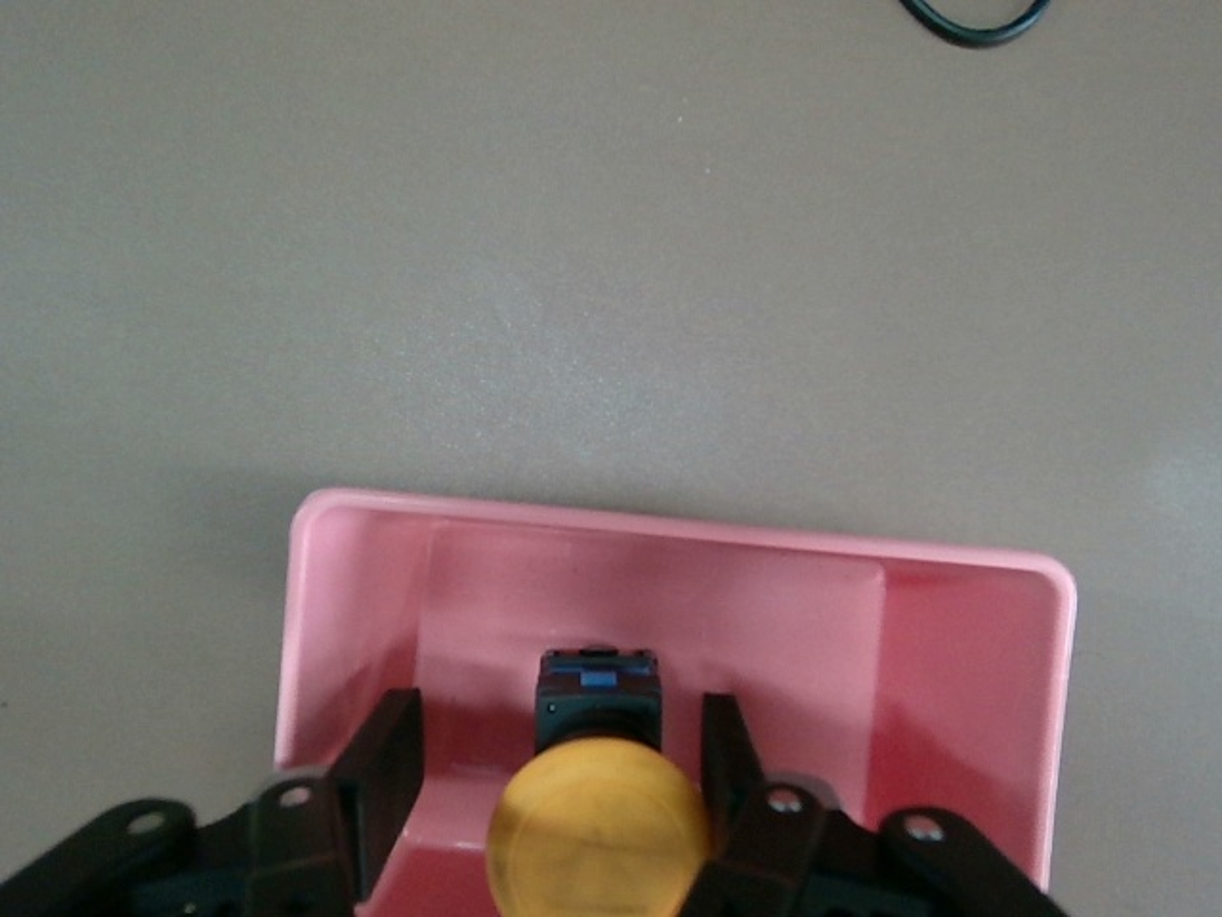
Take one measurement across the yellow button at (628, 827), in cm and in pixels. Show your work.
Actual size ≈ 3.6 cm
Edges: (491, 827), (707, 827)
Apparent size = 707 - 491 = 216 px
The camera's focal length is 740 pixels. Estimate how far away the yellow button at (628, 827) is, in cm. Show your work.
Distance = focal length · actual size / apparent size = 740 · 3.6 / 216 = 12.3 cm
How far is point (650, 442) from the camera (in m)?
0.204
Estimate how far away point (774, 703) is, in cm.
20.3
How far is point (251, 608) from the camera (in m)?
0.202
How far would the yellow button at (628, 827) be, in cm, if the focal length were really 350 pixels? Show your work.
Distance = focal length · actual size / apparent size = 350 · 3.6 / 216 = 5.8 cm
